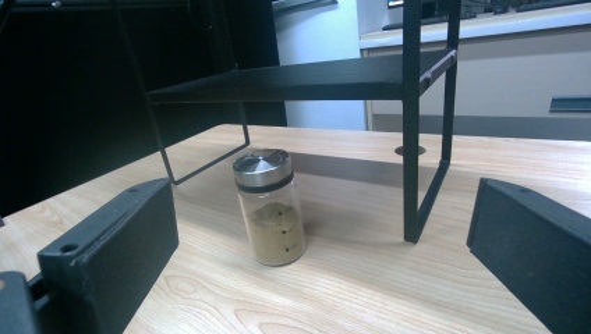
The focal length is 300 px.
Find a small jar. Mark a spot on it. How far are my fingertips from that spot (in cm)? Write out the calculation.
Where the fingertips would meet: pixel (318, 190), depth ≈ 11.2 cm
Small jar: pixel (264, 170), depth ≈ 34.7 cm
Forward = object depth - fingertip depth = 34.7 - 11.2 = 23.5 cm
Right of the fingertips ≈ -4.4 cm
Down from the fingertips ≈ -0.5 cm
Distance = √(forward² + right² + down²) = √(23.5² + (-4.4)² + (-0.5)²) = 23.9 cm
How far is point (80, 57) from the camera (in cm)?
118.6
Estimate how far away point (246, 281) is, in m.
0.37
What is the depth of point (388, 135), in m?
0.76
